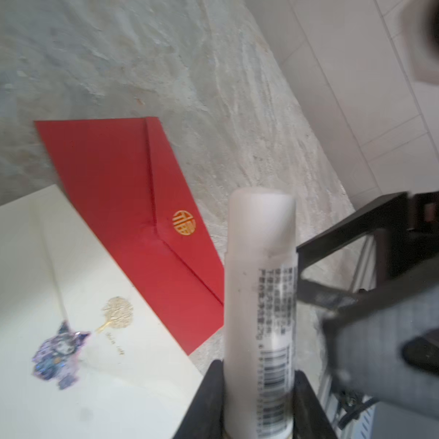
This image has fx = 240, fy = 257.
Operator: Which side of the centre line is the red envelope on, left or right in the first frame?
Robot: left
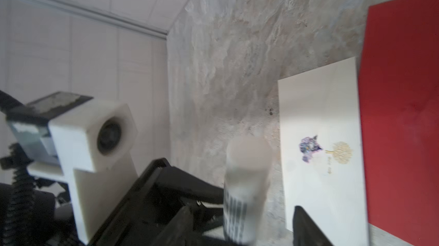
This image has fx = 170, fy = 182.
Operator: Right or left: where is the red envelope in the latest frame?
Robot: right
